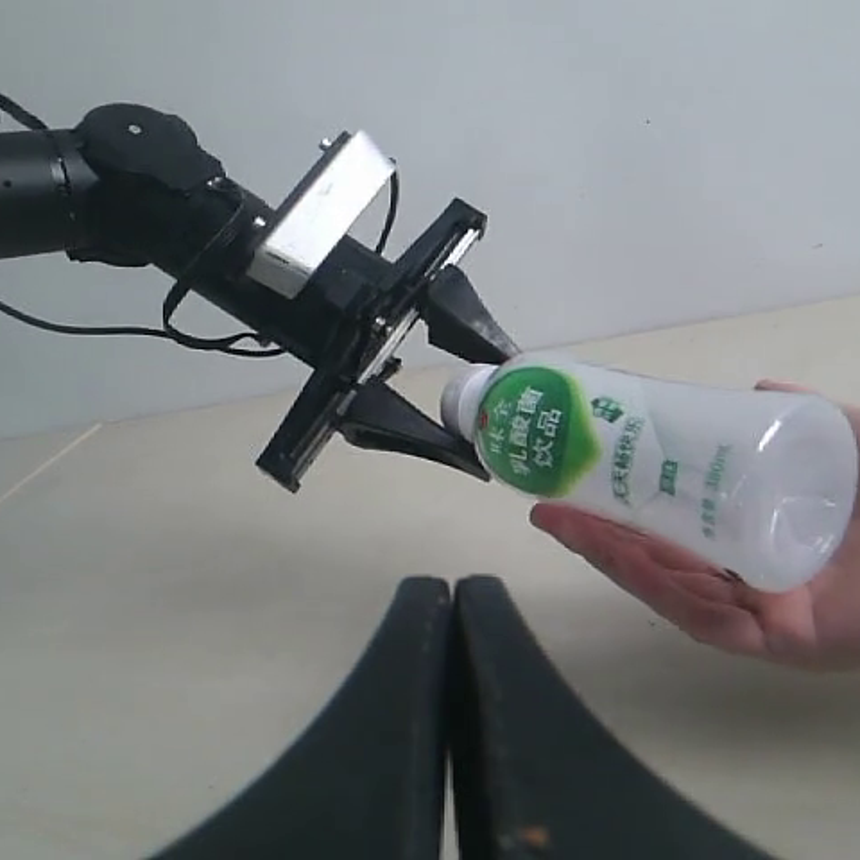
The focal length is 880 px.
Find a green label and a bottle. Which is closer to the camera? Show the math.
Green label: at (534, 434), depth ≈ 29.7 cm
Bottle: at (742, 475), depth ≈ 24.5 cm
Depths: 24.5 < 29.7
Answer: bottle
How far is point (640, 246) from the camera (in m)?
0.708
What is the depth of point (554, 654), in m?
0.443
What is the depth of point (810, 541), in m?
0.253
